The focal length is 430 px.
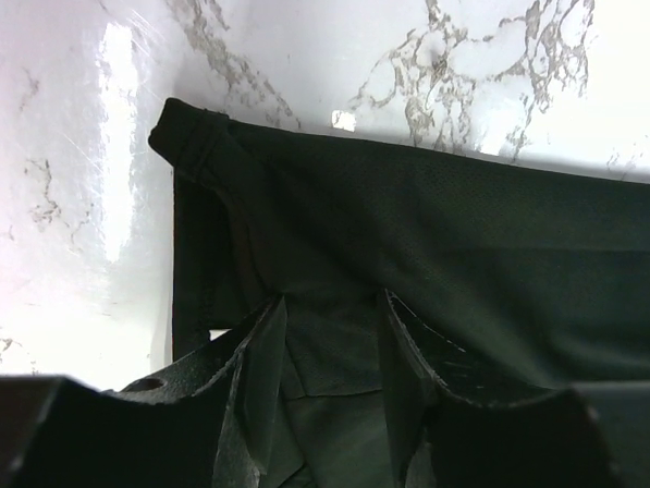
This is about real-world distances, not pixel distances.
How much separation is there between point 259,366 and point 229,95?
71 millimetres

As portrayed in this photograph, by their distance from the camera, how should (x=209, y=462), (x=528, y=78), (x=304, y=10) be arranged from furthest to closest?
1. (x=528, y=78)
2. (x=304, y=10)
3. (x=209, y=462)

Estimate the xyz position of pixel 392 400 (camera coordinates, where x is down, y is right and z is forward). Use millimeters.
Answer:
(43, 19, 117)

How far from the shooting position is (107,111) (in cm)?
11.0

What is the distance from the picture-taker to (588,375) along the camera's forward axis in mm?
198

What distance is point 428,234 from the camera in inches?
5.77

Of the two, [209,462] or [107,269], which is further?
[107,269]

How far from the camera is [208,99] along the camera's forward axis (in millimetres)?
113

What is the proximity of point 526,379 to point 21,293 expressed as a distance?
20.0cm

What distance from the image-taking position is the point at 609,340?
19.1 cm

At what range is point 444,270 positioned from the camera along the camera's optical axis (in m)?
0.15

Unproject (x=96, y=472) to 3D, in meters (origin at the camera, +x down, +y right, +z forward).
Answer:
(0.022, -0.022, 0.041)

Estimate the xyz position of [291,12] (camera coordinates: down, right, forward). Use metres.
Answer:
(-0.058, -0.008, 0.107)

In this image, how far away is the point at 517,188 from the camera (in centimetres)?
14.6

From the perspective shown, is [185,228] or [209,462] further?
[185,228]

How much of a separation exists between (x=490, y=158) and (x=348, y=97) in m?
0.05

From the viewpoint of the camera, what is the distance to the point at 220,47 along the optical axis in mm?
108

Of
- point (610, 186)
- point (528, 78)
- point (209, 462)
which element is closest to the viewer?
point (209, 462)

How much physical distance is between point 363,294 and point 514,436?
4.27 inches

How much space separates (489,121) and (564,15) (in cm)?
3.4

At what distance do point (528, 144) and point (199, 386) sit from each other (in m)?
0.12

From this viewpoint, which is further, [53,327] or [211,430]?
[53,327]

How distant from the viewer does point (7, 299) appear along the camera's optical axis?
0.13 m
